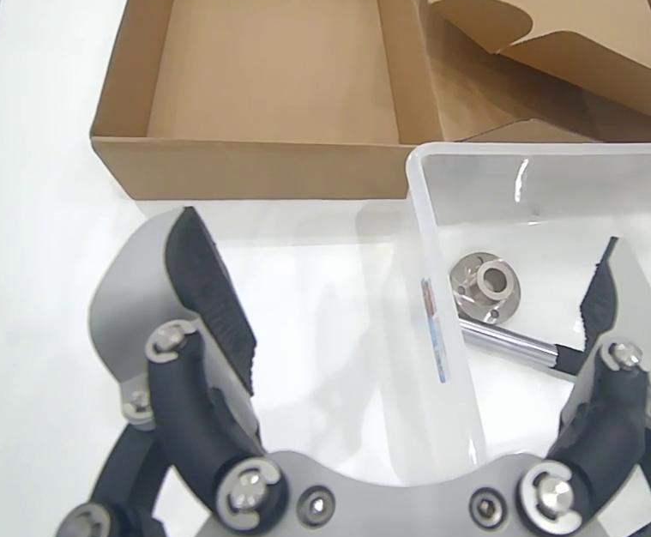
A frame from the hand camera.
Operator: The point at column 581, row 442 nearer to the lens than the point at column 379, row 292? Answer yes or no.
Robot: yes
Operator: The point at column 629, row 226 vs the point at column 49, row 521, which is nearer the lens?
Robot: the point at column 49, row 521
Operator: distance from camera to the point at column 93, row 190? Write numbers in words.
Robot: thirty-two centimetres
Operator: Tell me how far into the scene the point at column 379, row 368 sits, measured from the camera. Write numbers in words.
Robot: twenty-nine centimetres
Operator: Depth reading at the point at column 31, row 352? Write numbers in words.
Robot: twenty-eight centimetres
Operator: How long would a straight line from the point at column 629, row 226 to the point at column 93, row 190 be? Write numbers in words.
Robot: forty-six centimetres
Operator: The point at column 379, row 368 and the point at column 581, row 442: distance? Write numbers in words.
Robot: twenty-three centimetres
